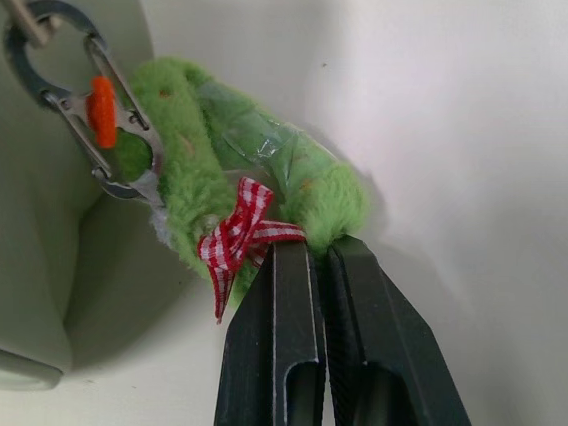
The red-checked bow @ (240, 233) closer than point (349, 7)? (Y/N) Y
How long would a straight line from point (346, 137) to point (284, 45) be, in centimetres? Around 4.5cm.
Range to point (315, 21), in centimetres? Roughly 14.2cm.
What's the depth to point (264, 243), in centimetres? 8.4cm, roughly.
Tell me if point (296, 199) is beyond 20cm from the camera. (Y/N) N
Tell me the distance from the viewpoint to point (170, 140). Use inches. 3.6in or so.
